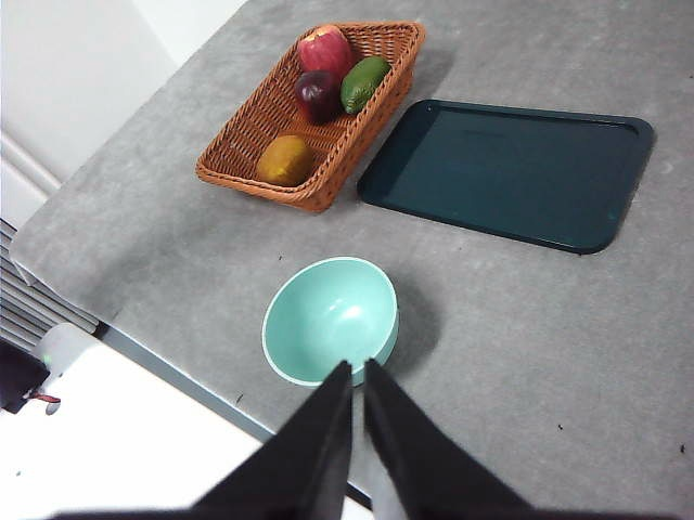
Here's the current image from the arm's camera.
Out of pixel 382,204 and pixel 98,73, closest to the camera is pixel 382,204.
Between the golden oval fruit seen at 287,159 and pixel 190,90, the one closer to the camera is the golden oval fruit seen at 287,159.
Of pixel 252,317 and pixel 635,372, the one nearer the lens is pixel 635,372.
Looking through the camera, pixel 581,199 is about 45 cm away.
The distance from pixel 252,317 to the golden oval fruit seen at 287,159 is 18 cm.
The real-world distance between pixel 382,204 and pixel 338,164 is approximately 6 cm.
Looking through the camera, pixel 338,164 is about 52 cm away.
